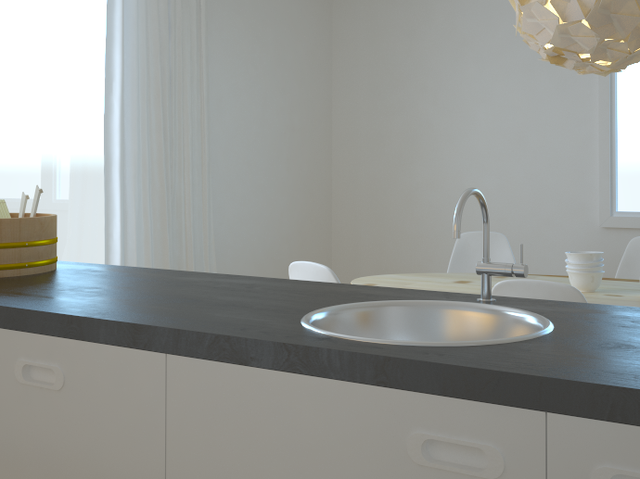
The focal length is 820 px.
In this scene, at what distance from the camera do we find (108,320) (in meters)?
1.37

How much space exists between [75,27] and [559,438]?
359 centimetres

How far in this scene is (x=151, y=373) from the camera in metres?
1.32

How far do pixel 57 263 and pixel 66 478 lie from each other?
926mm

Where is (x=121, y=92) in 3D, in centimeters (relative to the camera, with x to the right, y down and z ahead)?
(-98, -73, 403)

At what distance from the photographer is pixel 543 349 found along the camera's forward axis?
3.68ft

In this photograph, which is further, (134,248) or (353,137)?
(353,137)

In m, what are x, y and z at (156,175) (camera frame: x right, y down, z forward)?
(-0.84, -0.33, 4.22)

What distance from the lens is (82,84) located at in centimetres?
404

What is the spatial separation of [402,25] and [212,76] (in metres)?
1.48

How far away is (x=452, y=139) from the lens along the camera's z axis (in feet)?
17.4

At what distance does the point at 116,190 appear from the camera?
4.05 metres

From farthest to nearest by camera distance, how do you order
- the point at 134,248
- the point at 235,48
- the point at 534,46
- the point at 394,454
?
the point at 235,48 → the point at 134,248 → the point at 534,46 → the point at 394,454

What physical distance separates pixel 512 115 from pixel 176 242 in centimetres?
222

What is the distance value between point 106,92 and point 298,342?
315cm

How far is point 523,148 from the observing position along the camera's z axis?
5040 millimetres

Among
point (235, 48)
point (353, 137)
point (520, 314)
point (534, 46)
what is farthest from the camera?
point (353, 137)

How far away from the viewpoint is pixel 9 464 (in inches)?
60.0

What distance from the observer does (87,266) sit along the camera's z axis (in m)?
2.19

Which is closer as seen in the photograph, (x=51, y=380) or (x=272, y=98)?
(x=51, y=380)

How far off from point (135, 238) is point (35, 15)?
116 cm

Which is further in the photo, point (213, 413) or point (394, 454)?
point (213, 413)

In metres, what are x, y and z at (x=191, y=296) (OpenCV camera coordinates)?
(-0.25, 0.11, 1.64)
